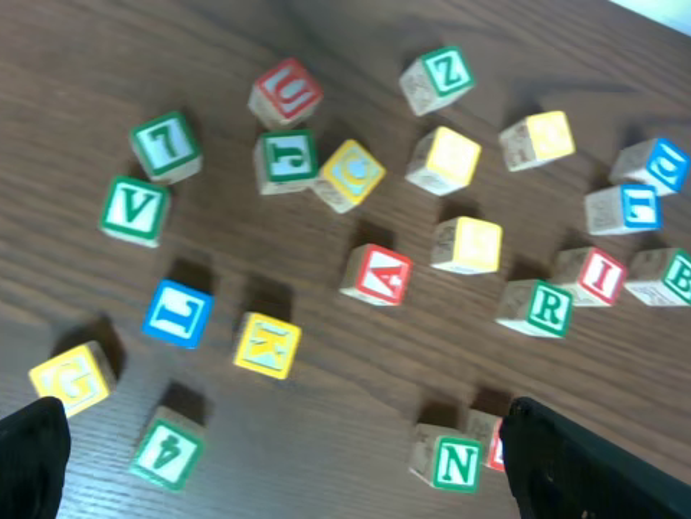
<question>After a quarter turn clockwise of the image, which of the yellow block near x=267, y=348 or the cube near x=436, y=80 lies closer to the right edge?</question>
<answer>The cube.</answer>
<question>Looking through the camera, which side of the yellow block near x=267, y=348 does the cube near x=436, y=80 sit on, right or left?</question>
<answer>Right.</answer>
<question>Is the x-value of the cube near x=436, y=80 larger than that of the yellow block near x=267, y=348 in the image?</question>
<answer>Yes.</answer>
